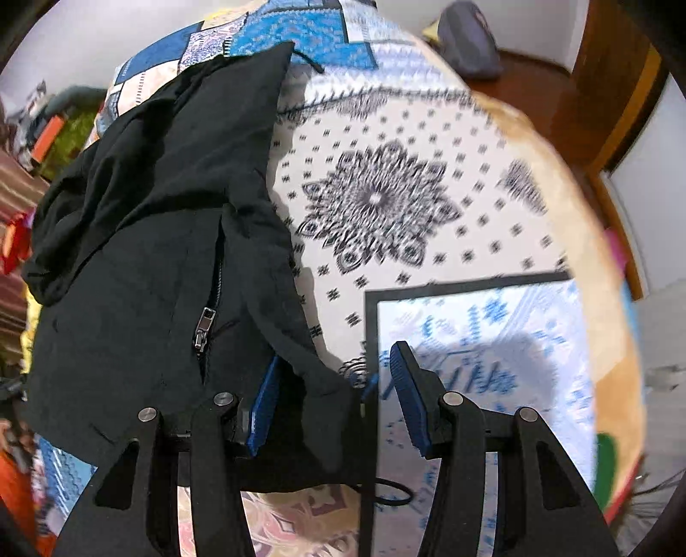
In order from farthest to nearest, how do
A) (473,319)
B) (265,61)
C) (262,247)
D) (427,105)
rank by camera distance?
1. (265,61)
2. (427,105)
3. (262,247)
4. (473,319)

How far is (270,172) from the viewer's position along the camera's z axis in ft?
0.63

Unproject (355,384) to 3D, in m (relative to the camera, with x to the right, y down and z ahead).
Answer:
(0.010, 0.048, 0.121)

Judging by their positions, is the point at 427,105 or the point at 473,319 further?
the point at 427,105

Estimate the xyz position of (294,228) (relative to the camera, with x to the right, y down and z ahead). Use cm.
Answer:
(-2.6, -3.6, 16.5)

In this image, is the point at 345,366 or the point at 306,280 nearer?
the point at 345,366

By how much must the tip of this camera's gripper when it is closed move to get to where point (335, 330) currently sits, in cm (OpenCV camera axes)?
(-0.1, -1.3, 0.4)

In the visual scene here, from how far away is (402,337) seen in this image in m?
0.12

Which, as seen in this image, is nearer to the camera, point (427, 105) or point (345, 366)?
point (345, 366)

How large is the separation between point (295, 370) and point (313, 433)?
0.102ft

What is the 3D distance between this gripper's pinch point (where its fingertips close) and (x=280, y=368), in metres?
0.03

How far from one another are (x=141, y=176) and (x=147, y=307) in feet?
0.44

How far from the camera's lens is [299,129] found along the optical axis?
0.21m

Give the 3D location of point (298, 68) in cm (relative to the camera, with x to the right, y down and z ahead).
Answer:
(-4.6, -27.6, 25.4)

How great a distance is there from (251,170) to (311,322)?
114 millimetres

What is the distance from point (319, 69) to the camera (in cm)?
24.0

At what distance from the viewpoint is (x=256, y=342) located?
12.2cm

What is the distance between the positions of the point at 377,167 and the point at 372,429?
0.16m

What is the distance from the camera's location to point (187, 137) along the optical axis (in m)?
0.18

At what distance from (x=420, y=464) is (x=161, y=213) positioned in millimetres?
231

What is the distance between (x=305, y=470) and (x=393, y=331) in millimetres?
80

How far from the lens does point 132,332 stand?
13.0cm

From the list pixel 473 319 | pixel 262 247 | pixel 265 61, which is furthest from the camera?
pixel 265 61

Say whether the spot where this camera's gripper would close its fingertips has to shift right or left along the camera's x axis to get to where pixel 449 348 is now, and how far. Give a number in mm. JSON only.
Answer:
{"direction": "right", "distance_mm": 53}

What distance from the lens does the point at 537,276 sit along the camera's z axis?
111 millimetres

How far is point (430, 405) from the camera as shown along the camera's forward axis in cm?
7.2

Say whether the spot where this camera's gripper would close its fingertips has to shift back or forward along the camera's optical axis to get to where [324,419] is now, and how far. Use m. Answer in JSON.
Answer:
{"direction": "back", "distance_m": 0.024}
